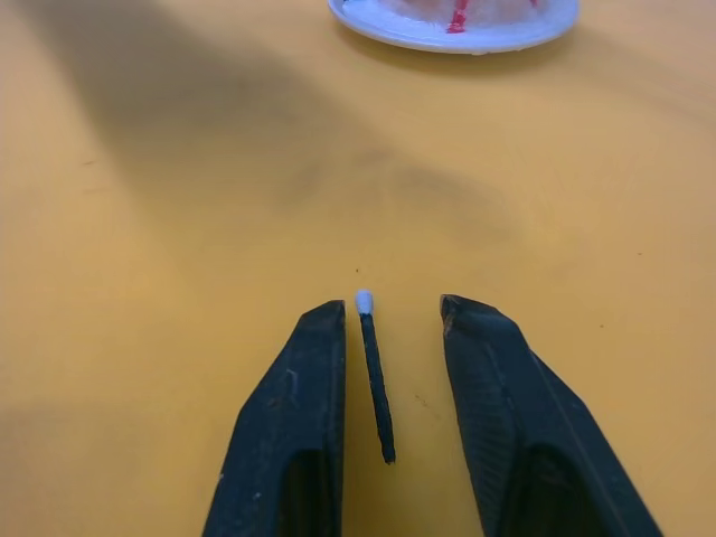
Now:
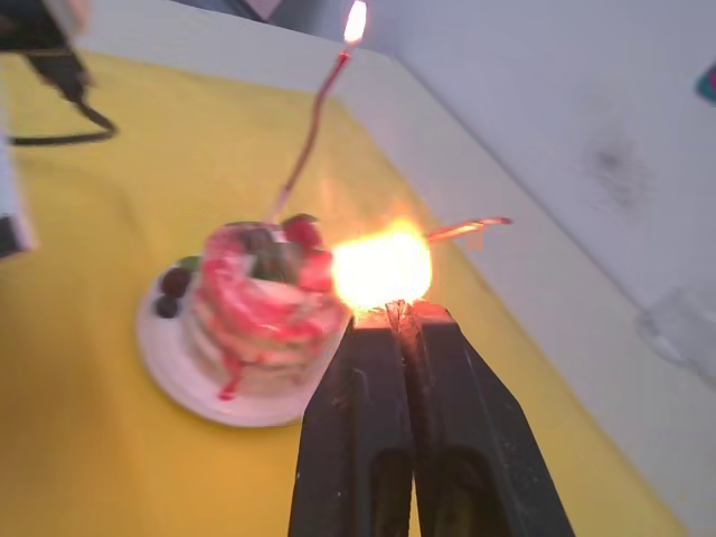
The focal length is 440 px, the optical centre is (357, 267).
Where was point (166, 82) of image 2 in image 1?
out of view
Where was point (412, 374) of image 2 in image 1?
on the gripper
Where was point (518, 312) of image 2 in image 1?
out of view
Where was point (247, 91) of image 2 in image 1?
out of view
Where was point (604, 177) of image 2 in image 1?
out of view
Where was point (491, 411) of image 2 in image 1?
on the gripper
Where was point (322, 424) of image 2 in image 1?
on the gripper
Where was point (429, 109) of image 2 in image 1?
out of view
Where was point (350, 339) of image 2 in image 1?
on the gripper
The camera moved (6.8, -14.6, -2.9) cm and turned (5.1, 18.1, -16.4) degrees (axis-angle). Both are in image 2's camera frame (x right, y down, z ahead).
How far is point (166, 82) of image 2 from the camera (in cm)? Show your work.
In image 1: out of view, so can't triangulate
Estimated depth ≈ 41.4 cm
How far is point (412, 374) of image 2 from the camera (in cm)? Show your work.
In image 1: it moves with the camera, so can't triangulate
Estimated depth ≈ 7.3 cm
